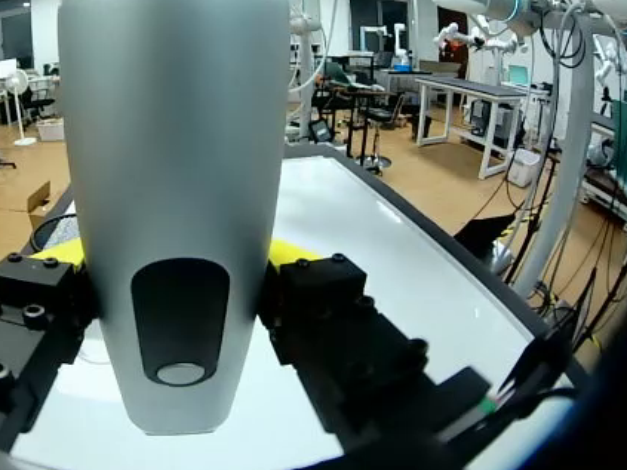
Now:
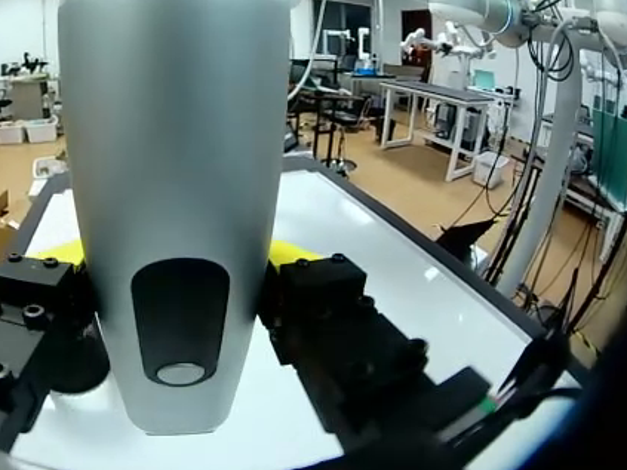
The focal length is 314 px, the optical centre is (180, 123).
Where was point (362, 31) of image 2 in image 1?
[398, 27]
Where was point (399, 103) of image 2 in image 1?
[437, 99]
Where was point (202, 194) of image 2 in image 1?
moved
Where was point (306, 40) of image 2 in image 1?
[344, 37]
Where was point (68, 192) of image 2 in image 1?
hidden
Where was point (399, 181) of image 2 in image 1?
[432, 178]
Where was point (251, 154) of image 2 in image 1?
moved
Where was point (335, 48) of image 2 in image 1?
[373, 44]
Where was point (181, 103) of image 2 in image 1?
moved
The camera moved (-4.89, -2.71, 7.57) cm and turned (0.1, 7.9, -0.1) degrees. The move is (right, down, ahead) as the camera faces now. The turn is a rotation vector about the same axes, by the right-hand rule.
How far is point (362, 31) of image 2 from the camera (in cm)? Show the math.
Match in image 1: (398, 27)
Lens distortion: too large to triangulate
Depth ≈ 406.1 cm
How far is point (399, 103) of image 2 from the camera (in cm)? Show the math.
Match in image 1: (437, 99)
Lens distortion: too large to triangulate
Depth ≈ 502.1 cm
